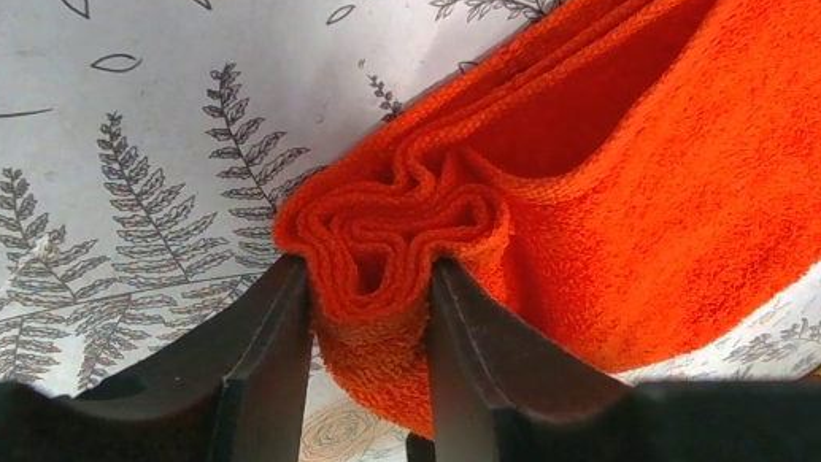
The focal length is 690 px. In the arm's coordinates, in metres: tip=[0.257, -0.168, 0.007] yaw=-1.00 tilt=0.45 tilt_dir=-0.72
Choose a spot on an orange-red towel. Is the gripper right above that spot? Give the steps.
Orange-red towel: pixel (659, 153)
Where the gripper would land: (367, 257)
Offset right in the picture ≈ 0.065 m
Offset up in the picture ≈ 0.016 m
Picture right, in the arm's axes = (cos(yaw), sin(yaw)) = (cos(-1.00), sin(-1.00)) = (0.540, -0.841)
Picture up, in the arm's axes = (-sin(yaw), cos(yaw)) = (0.841, 0.540)
Move = offset right × picture right + offset up × picture up = 0.065 × (0.540, -0.841) + 0.016 × (0.841, 0.540) = (0.049, -0.046) m
Target = tip + move = (0.257, -0.168) + (0.049, -0.046) = (0.306, -0.214) m
Length of the move = √(0.049² + (-0.046)²) = 0.067 m
Lined up (within 0.02 m)? 0.067 ≥ 0.02, so no
